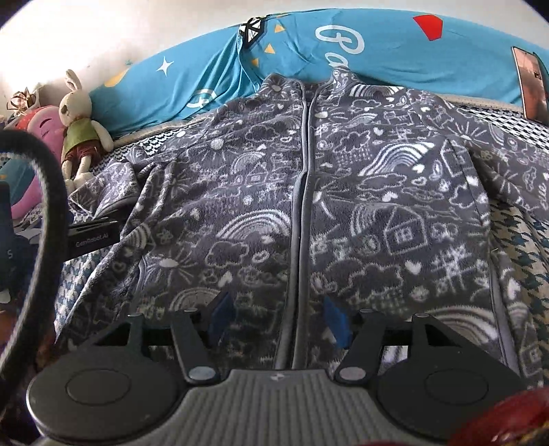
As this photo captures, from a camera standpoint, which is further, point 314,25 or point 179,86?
point 179,86

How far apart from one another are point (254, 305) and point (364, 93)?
12.34 inches

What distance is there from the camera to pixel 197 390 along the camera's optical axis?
1.87 inches

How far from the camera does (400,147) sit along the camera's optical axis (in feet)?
0.695

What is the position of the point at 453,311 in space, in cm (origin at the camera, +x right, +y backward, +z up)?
(10.2, -11.8, -4.3)

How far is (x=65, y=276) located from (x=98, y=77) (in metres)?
0.607

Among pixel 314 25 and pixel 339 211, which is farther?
pixel 314 25

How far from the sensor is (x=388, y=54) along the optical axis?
30.9 centimetres

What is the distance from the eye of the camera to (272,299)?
15.7 centimetres

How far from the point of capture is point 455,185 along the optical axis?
6.60 inches

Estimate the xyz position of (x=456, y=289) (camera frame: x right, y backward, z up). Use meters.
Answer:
(0.110, -0.125, -0.031)

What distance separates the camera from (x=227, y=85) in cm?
40.5

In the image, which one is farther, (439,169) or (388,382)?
(439,169)

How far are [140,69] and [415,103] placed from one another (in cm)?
54.2

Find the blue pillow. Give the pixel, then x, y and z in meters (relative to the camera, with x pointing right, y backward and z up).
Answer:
[213,69], at (-0.116, -0.391, 0.313)

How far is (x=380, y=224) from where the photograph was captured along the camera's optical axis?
169 mm

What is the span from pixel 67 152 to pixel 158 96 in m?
0.251

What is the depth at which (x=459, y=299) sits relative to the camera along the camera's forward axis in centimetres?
12.1
